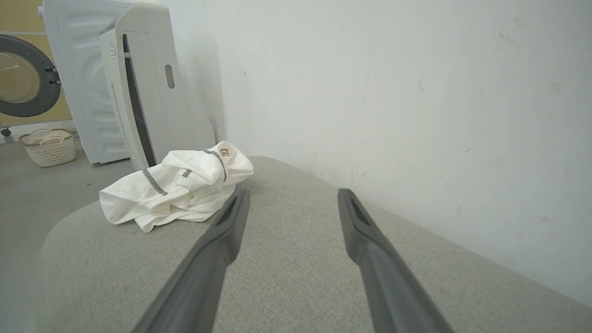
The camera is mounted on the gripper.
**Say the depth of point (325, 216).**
403 millimeters

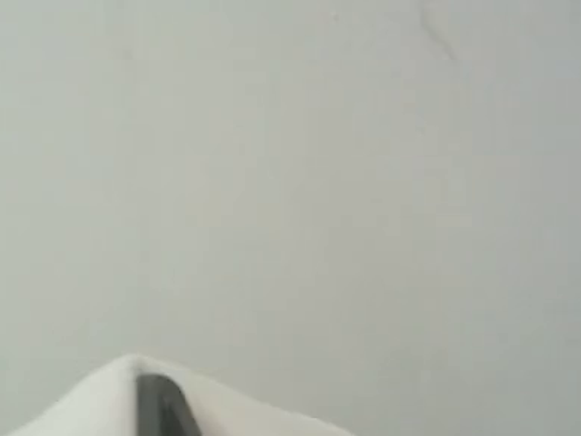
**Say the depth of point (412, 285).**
385 millimeters

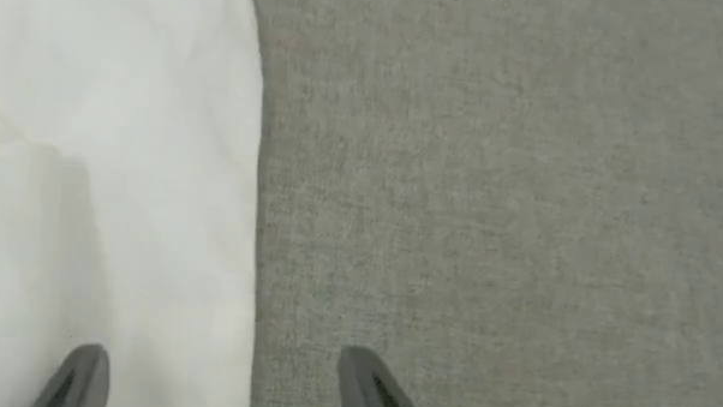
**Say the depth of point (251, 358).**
125 millimeters

